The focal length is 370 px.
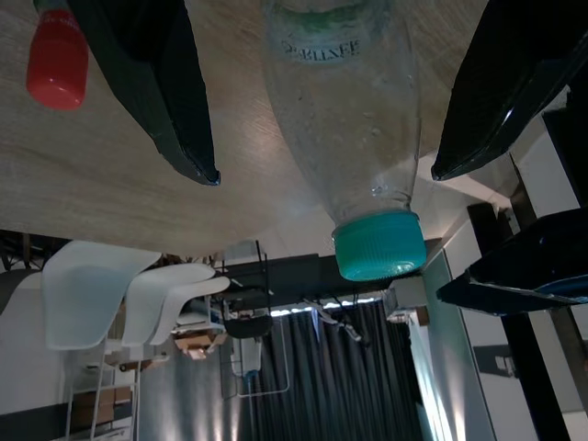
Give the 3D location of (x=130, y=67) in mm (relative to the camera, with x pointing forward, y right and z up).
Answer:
(64, -29, 28)

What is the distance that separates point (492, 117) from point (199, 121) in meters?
0.07

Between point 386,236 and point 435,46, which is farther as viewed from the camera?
point 435,46

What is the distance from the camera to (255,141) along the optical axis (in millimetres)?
400

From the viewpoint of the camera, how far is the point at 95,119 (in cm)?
33.6

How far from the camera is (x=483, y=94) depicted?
0.271ft

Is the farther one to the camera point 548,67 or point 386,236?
point 386,236

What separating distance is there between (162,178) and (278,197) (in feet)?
0.55

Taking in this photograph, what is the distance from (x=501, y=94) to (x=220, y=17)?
237mm

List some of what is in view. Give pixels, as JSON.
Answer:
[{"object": "bottle", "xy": [349, 118]}]

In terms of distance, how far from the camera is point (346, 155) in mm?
113

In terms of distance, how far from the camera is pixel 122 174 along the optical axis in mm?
428

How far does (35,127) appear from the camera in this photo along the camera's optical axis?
336 millimetres

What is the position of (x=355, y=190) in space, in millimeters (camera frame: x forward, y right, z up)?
(108, 18, 10)

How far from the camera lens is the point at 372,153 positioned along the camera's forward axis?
0.11 meters

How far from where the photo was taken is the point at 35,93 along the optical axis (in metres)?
0.19

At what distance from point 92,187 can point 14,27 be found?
0.23 m

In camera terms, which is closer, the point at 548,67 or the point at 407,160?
the point at 548,67
